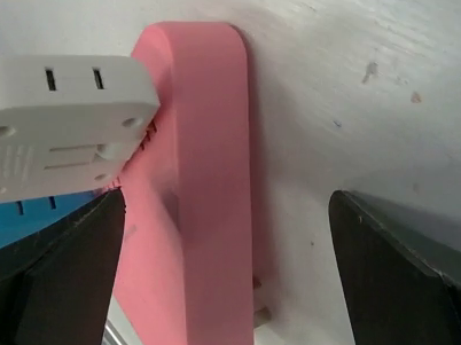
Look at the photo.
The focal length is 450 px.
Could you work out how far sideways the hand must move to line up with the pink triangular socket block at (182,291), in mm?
15mm to the left
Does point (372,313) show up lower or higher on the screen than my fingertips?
lower
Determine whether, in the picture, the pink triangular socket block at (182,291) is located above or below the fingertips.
below
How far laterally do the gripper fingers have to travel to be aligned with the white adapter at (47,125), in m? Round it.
0.05m to the left
